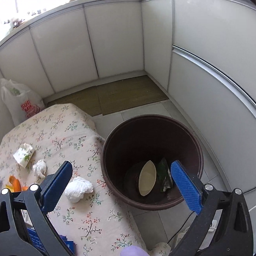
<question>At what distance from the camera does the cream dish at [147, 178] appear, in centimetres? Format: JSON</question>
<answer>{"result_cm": 42}</answer>
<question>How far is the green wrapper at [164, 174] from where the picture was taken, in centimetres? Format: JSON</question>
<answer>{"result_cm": 43}</answer>
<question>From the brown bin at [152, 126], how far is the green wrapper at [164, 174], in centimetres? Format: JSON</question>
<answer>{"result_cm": 20}</answer>
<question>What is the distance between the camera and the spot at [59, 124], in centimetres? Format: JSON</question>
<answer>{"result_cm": 40}</answer>
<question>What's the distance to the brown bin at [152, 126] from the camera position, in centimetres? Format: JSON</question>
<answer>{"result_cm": 38}</answer>
